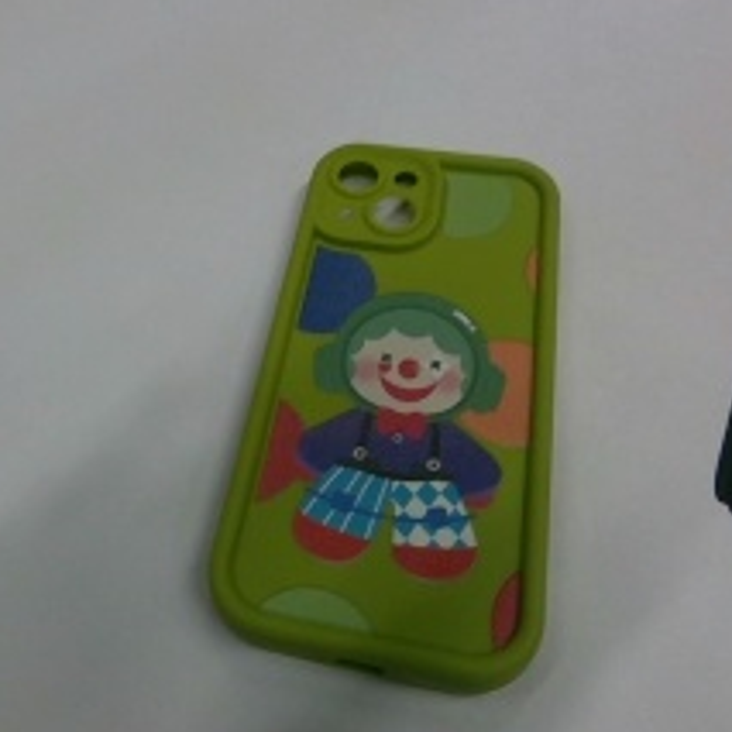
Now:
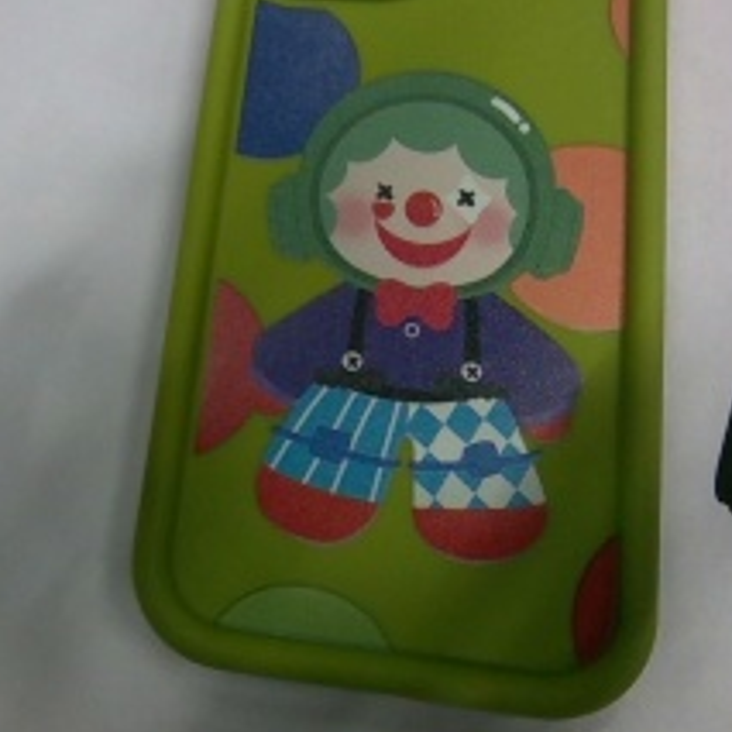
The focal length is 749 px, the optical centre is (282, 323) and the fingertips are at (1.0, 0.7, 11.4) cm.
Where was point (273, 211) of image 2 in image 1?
[317, 363]
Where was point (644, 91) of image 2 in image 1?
[544, 314]
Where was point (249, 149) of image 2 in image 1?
[305, 327]
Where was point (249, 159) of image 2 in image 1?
[305, 333]
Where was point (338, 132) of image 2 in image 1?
[360, 322]
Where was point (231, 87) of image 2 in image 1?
[297, 292]
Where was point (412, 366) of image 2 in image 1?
[397, 458]
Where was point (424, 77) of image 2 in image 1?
[414, 296]
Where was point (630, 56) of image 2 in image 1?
[536, 295]
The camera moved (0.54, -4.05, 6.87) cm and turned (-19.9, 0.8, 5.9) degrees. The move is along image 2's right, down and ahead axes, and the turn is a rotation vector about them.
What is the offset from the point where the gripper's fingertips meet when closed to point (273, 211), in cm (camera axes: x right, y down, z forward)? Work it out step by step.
Match in image 1: (317, 363)
Lens distortion: small
Without the rotation = (317, 363) rotated by (19.9, -0.8, -5.9) degrees = (298, 93)
Shift in y = 93 - 211 = -118 px
Pixels from centre = 93 - 323 = -230 px
Depth = (focal length × move down - pixels from centre × move ahead) / shift = (749 × (-4.05) - (-230) × 6.87) / (-118) = (-3033.45 - (-1580.1)) / (-118) = -1453.35 / (-118) = 12.3 cm
Right of the camera = (x - centre x) × depth / focal length = (273 - 282) × 12.3 / 749 = -0.1 cm
Down from the camera = (y - centre y) × depth / focal length = (211 - 323) × 12.3 / 749 = -1.8 cm
Offset = (right, down, depth) - fingertips = (-0.1, -1.8, 12.3) - (1.0, 0.7, 11.4) = (-1.1, -2.5, 0.9) cm
Between the fingers? no
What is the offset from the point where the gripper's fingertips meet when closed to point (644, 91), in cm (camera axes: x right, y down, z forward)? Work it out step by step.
Match in image 1: (544, 314)
Lens distortion: small
Without the rotation = (544, 314) rotated by (19.9, -0.8, -5.9) degrees = (535, 13)
Shift in x = 535 - 644 = -109 px
Pixels from centre = 535 - 282 = 253 px
Depth = (focal length × move right - pixels from centre × move ahead) / shift = (749 × 0.54 - 253 × 6.87) / (-109) = (404.46 - 1738.11) / (-109) = -1333.65 / (-109) = 12.2 cm
Right of the camera = (x - centre x) × depth / focal length = (644 - 282) × 12.2 / 749 = 5.9 cm
Down from the camera = (y - centre y) × depth / focal length = (91 - 323) × 12.2 / 749 = -3.8 cm
Offset = (right, down, depth) - fingertips = (5.9, -3.8, 12.2) - (1.0, 0.7, 11.4) = (4.9, -4.5, 0.8) cm
Between the fingers? no
